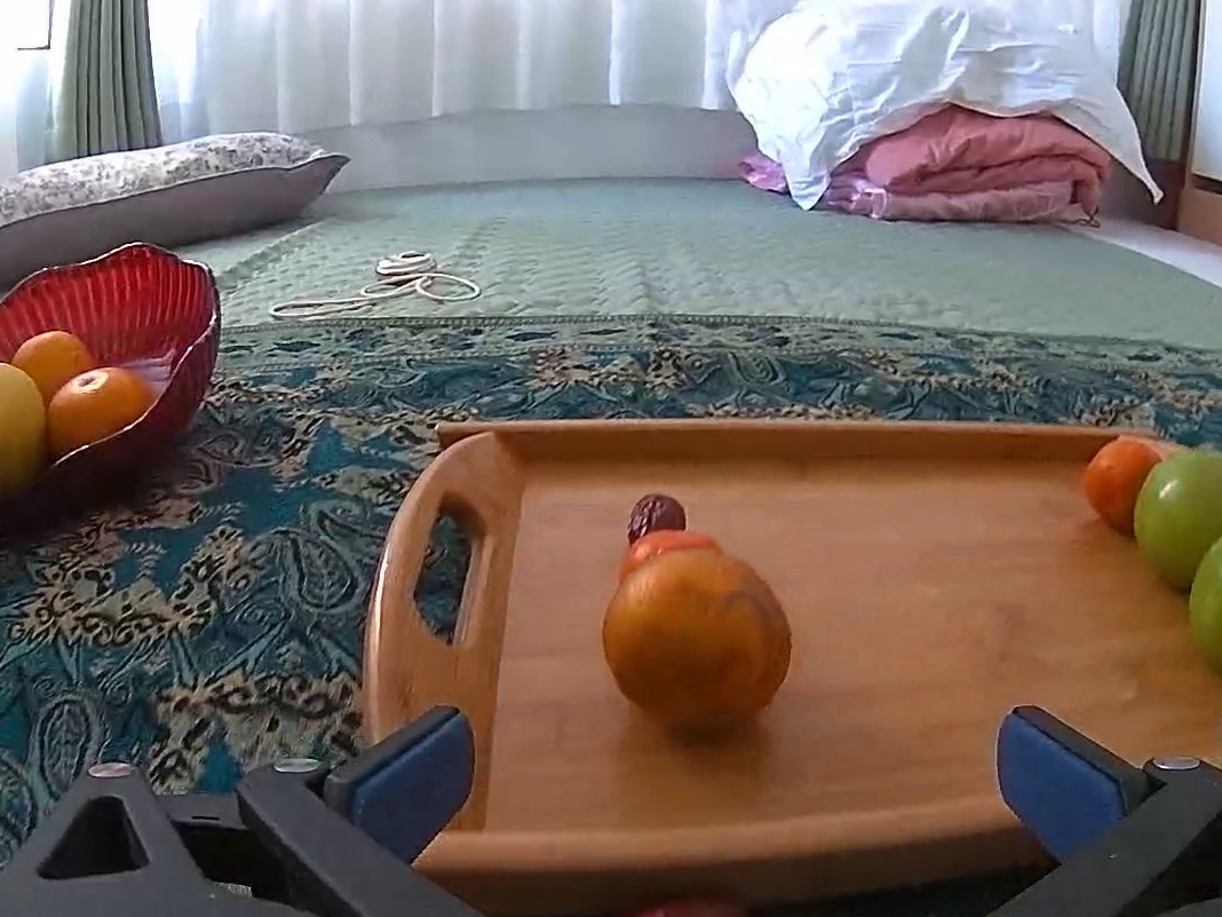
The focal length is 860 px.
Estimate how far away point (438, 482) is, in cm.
30.4
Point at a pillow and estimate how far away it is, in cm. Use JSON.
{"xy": [844, 71], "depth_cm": 129.1}
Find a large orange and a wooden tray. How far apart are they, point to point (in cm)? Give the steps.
Large orange: pixel (691, 634), depth ≈ 21.8 cm
Wooden tray: pixel (946, 572), depth ≈ 32.9 cm
Gap across the image ≈ 9.4 cm
Depth gap = 32.9 − 21.8 = 11.1 cm
Total distance = √(gap across the image² + depth gap²) = √(9.4² + 11.1²) = 14.5 cm
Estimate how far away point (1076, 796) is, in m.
0.109
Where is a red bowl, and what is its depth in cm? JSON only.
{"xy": [139, 303], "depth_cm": 43.5}
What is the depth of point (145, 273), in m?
0.435
